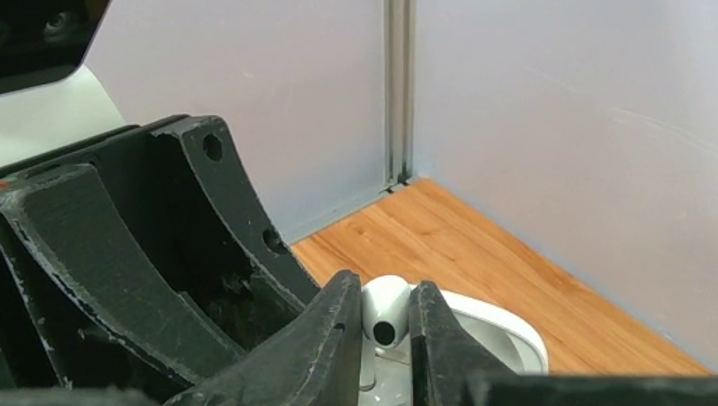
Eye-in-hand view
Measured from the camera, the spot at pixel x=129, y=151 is 6.6in away.
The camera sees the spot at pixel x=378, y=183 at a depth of 37.2in.
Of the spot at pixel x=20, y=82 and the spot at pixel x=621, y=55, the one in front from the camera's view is the spot at pixel x=20, y=82.
